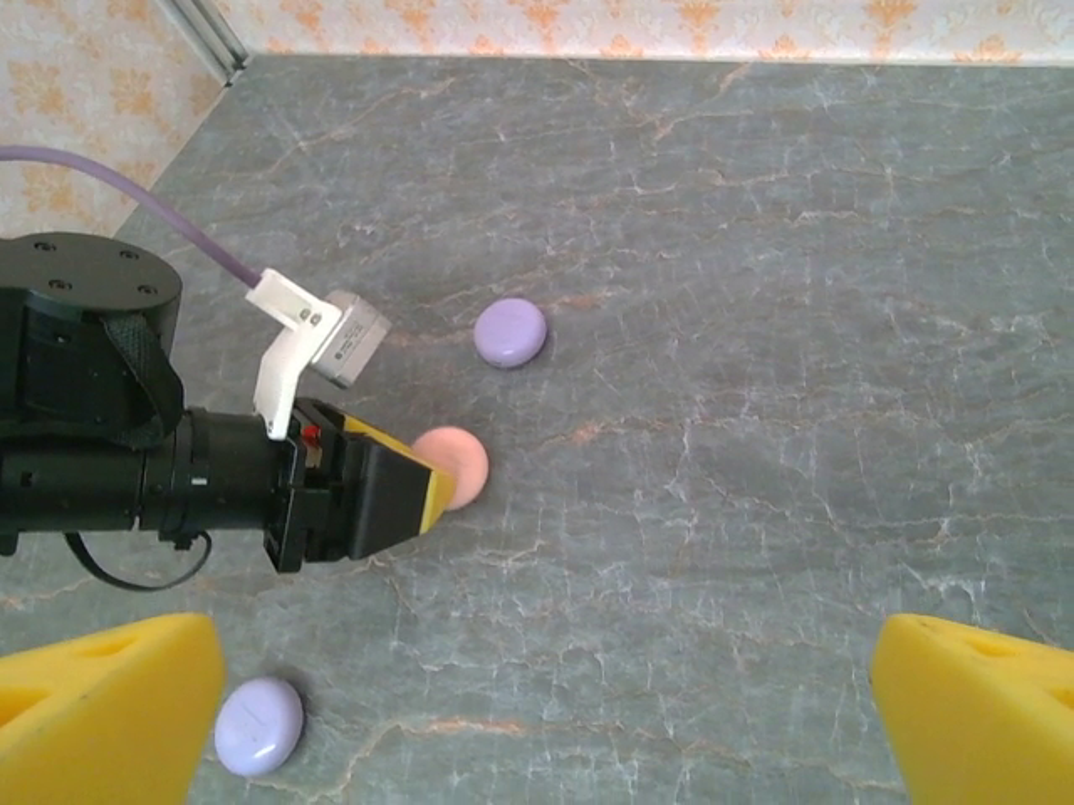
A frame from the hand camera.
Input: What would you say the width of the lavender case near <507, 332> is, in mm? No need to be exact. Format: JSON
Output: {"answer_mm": 49}
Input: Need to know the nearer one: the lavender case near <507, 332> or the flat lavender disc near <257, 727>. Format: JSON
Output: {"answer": "flat lavender disc"}
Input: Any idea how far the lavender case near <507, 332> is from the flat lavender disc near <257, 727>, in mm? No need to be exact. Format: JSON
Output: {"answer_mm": 270}
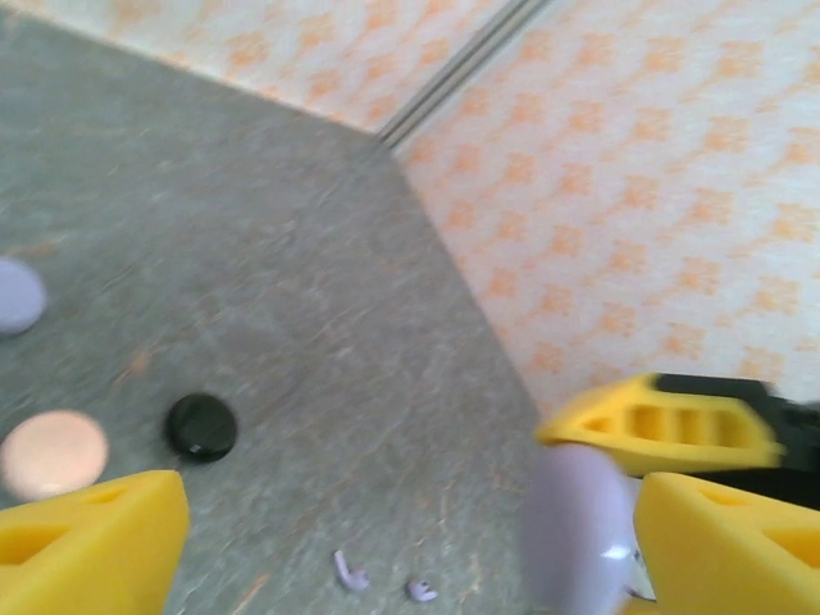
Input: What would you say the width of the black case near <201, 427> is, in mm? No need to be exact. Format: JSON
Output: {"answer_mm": 48}
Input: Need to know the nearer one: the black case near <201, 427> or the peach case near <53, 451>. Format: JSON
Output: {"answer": "peach case"}
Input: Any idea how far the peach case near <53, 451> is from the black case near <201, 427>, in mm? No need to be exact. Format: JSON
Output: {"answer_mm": 87}
